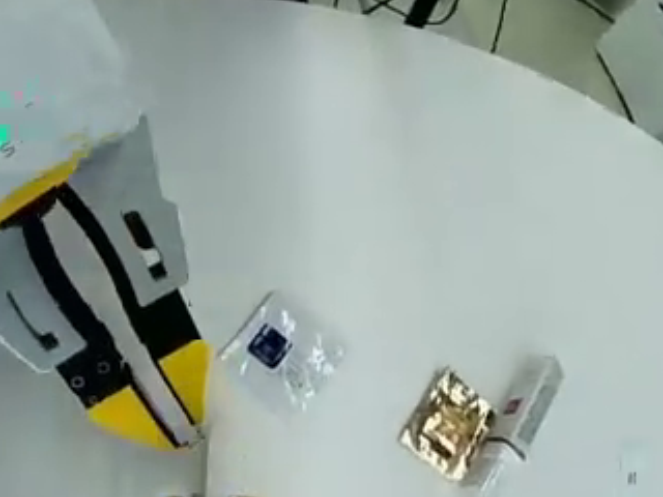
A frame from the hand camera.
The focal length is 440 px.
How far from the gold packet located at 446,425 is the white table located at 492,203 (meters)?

Approximately 0.199 m

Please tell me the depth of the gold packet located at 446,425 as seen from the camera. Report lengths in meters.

Approximately 0.291 m

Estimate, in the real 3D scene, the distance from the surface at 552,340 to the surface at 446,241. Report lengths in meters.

Approximately 0.134 m

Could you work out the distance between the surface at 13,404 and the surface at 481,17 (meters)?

Approximately 2.285 m

